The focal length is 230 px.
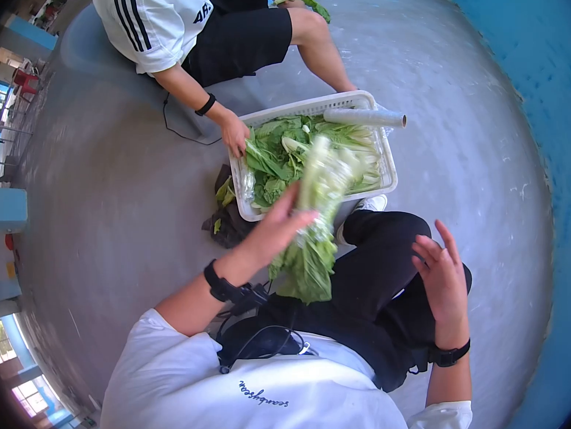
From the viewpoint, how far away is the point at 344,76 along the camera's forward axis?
0.689m

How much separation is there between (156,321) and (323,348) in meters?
0.298

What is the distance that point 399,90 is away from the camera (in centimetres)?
91.4

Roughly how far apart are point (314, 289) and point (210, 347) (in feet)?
0.615

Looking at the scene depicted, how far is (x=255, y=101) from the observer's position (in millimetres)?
854

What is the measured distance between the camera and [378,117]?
24.14 inches

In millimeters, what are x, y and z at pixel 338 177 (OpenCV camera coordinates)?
(70, -49, 292)

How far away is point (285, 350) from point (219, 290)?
0.165m

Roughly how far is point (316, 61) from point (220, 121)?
1.241ft

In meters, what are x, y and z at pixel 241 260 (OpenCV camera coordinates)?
(-0.063, 0.066, 0.315)

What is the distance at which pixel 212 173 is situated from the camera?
1.056 m

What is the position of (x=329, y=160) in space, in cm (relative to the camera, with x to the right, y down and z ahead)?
(5.9, -7.2, 29.7)

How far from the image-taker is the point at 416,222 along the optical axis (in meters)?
0.479

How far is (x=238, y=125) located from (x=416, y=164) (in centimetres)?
79.6

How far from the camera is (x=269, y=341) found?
0.367m

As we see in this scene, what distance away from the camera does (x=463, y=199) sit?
0.880 meters

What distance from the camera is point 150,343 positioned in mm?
231

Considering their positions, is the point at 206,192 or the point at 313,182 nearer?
the point at 313,182

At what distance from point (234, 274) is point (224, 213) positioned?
696 millimetres
